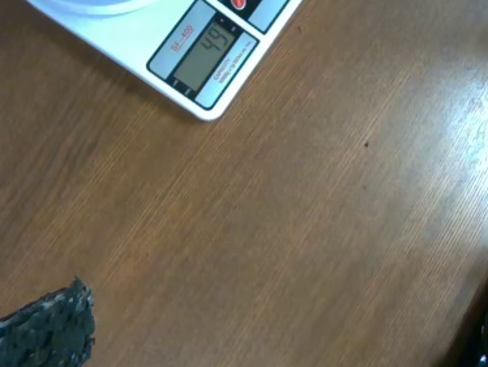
What about the scale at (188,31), within 12 centimeters of the jaw tips? (Y/N) N
